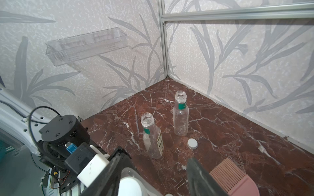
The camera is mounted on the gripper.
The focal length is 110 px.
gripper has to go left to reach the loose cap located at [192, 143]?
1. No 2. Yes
1.
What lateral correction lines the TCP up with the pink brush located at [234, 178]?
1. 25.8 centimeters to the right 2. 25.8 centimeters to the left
1.
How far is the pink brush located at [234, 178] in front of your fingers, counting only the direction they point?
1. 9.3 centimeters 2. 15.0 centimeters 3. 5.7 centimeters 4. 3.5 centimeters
2.
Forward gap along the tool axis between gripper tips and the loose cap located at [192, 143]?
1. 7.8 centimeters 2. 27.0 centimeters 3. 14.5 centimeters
2.
